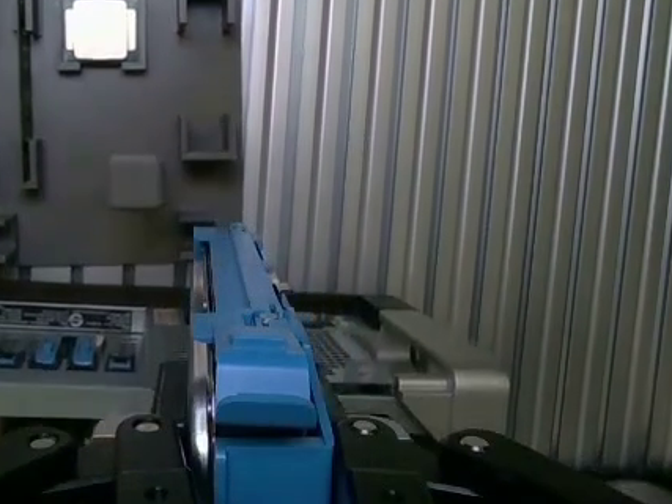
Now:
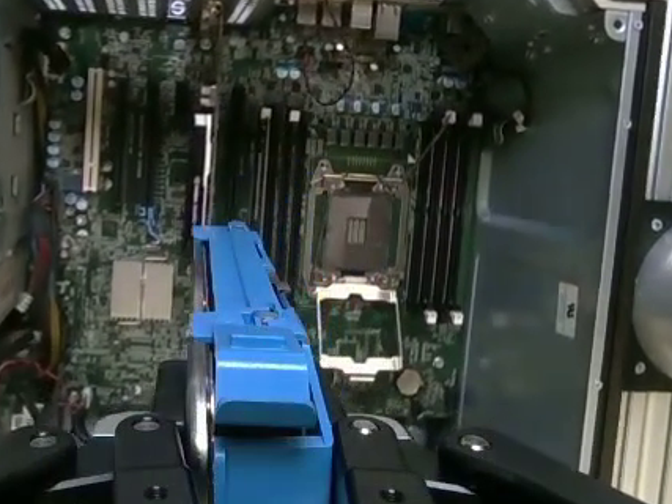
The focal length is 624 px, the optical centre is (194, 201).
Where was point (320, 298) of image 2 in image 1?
out of view
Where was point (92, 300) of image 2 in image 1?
out of view
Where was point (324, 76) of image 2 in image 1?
hidden
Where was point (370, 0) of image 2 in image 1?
hidden
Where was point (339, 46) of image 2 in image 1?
hidden
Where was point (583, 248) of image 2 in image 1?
out of view
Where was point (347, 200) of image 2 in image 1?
hidden
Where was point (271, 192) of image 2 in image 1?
hidden
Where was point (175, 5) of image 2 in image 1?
hidden
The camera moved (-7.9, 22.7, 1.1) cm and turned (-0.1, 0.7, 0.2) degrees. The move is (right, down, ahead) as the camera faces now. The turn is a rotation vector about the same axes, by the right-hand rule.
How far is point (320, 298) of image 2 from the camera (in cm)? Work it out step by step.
Match in image 1: out of view, so can't triangulate
Depth ≈ 45.6 cm
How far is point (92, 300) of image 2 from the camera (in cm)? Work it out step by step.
Match in image 1: out of view, so can't triangulate
Depth ≈ 45.2 cm
